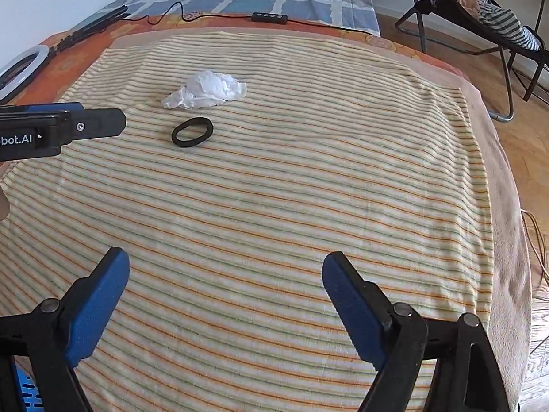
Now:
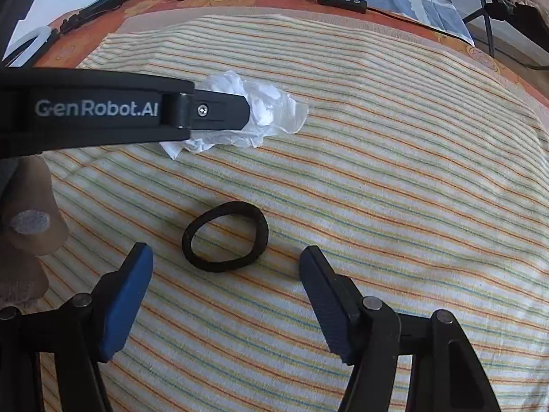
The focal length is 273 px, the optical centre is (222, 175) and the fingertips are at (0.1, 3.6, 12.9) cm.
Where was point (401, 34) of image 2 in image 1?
[306, 34]
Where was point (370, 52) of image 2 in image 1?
[275, 47]
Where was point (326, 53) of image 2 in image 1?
[247, 51]
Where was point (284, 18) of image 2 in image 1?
[225, 33]
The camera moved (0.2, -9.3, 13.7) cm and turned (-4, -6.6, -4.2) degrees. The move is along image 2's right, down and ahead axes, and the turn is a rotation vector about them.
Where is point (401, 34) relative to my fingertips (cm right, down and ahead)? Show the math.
In image 1: (306, 34)
Lens distortion: too large to triangulate
Depth ≈ 20.4 cm
Right of the camera ≈ 18.1 cm
Down from the camera ≈ -14.3 cm
Offset = (right, down, depth) − fingertips = (18.1, -14.3, 20.4) − (0.1, 3.6, 12.9) = (18.0, -17.9, 7.5) cm
Would the fingertips close on that exact spot? no
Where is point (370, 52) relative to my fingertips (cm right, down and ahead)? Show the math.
In image 1: (275, 47)
Lens distortion: too large to triangulate
Depth ≈ 19.0 cm
Right of the camera ≈ 12.6 cm
Down from the camera ≈ -10.5 cm
Offset = (right, down, depth) − fingertips = (12.6, -10.5, 19.0) − (0.1, 3.6, 12.9) = (12.5, -14.1, 6.1) cm
Would the fingertips close on that exact spot? no
